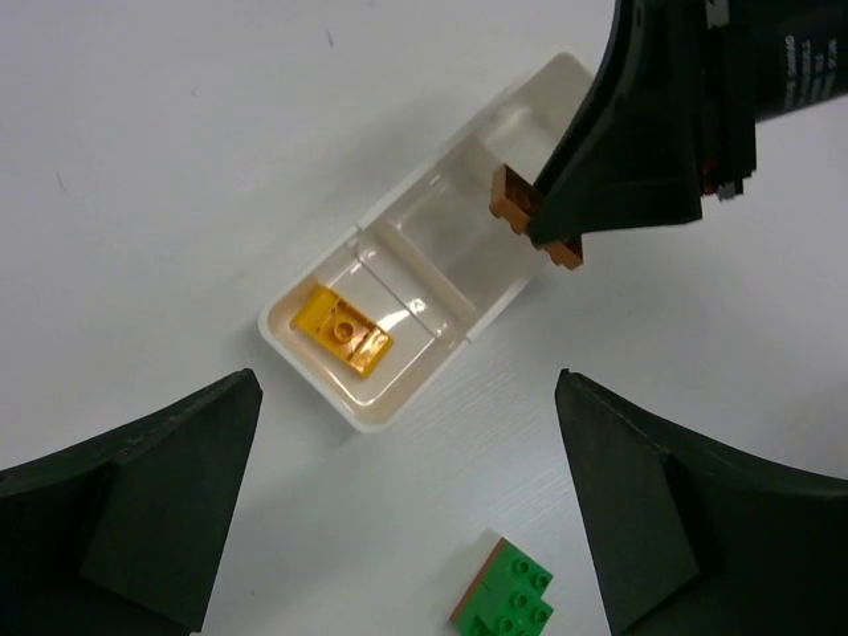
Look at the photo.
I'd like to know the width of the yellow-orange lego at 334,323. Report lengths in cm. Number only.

3.1

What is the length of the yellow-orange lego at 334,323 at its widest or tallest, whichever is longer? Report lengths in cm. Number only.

5.9

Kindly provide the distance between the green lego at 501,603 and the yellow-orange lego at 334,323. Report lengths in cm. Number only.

19.7

